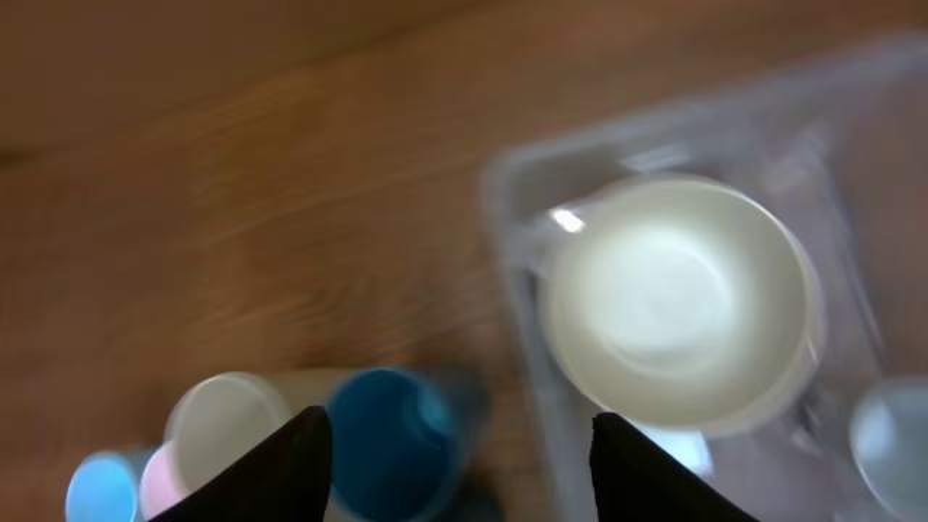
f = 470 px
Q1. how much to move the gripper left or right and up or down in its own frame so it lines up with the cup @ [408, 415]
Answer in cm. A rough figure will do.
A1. It's 5 centimeters left and 23 centimeters down.

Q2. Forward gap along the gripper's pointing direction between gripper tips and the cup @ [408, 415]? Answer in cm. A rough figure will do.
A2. Around 24 centimeters forward.

